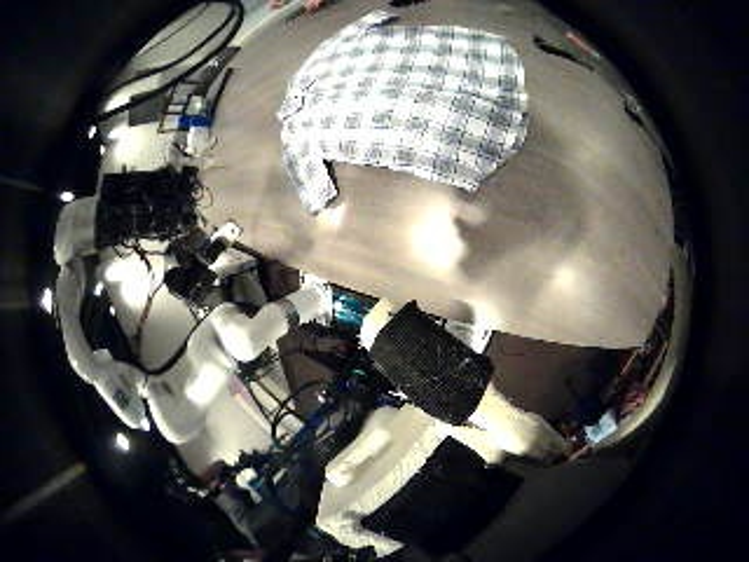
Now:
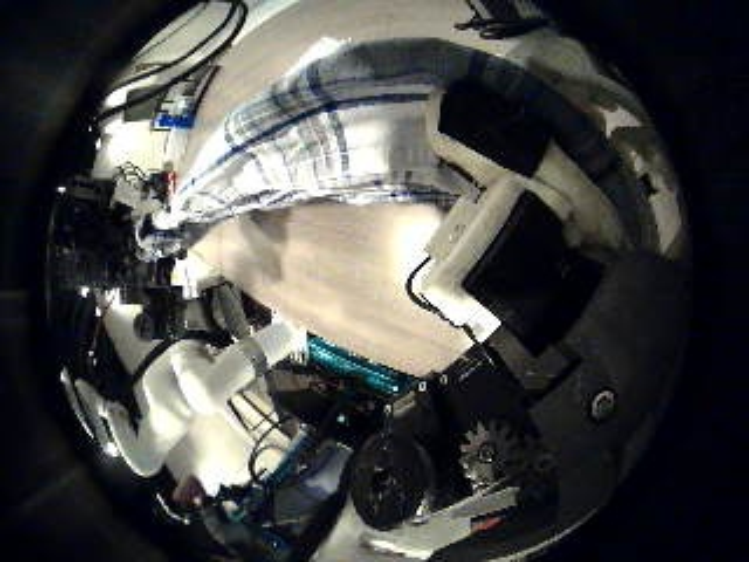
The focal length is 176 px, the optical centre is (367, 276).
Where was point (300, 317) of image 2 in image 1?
[330, 273]
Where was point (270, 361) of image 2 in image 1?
[301, 318]
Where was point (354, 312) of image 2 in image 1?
[374, 262]
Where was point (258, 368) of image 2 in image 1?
[291, 323]
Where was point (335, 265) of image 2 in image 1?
[360, 227]
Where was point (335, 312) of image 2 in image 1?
[359, 264]
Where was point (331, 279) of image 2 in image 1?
[356, 238]
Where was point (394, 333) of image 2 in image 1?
[404, 275]
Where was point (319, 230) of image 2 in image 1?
[347, 202]
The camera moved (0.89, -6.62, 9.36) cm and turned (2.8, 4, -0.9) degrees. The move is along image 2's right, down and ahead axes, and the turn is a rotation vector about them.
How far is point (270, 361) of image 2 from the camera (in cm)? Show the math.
Match in image 1: (301, 318)
Lens distortion: too large to triangulate
Depth by eye ≈ 37.0 cm
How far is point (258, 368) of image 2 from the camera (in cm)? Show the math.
Match in image 1: (291, 323)
Lens distortion: too large to triangulate
Depth by eye ≈ 33.8 cm
